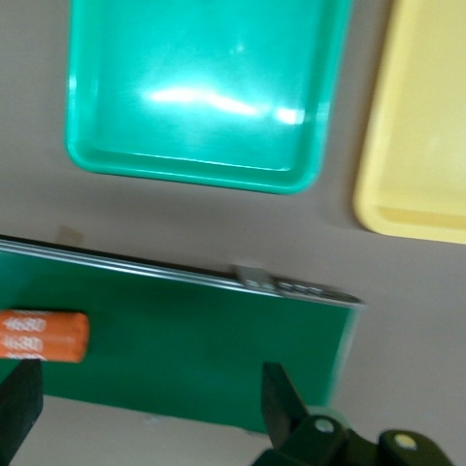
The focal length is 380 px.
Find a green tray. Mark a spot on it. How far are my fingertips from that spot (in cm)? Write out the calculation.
Where the fingertips would meet: at (155, 371), depth ≈ 16.4 cm
Green tray: at (206, 86), depth ≈ 37.3 cm
Forward = object depth − fingertip depth = 37.3 − 16.4 = 20.9 cm
Right of the fingertips ≈ 3.7 cm
Down from the fingertips ≈ -20.7 cm
Straight-line distance = √(forward² + right² + down²) = √(20.9² + 3.7² + (-20.7)²) = 29.6 cm
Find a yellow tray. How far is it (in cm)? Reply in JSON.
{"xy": [440, 126], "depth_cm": 37.1}
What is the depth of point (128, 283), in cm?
35.4
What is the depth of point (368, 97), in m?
0.366
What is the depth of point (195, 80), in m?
0.372
